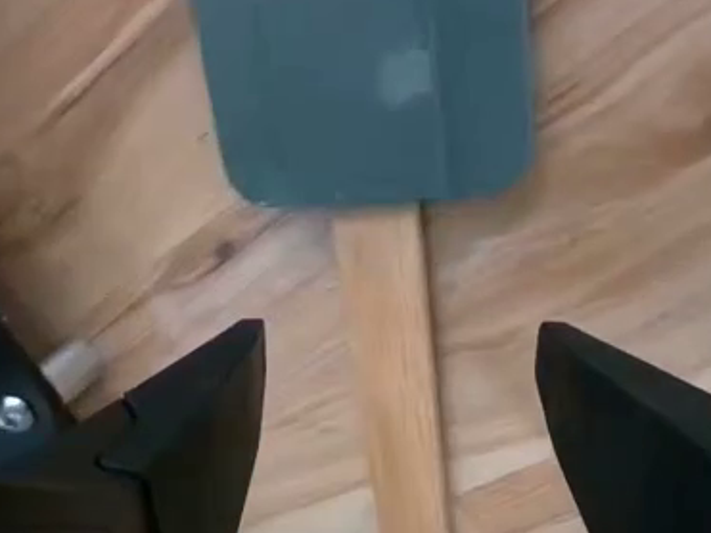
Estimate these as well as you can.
Q: Q: in the end effector's frame, how should the end effector translate to align with the grey-bladed spatula at <374, 125>, in millimeters?
A: 3 mm left; 36 mm up
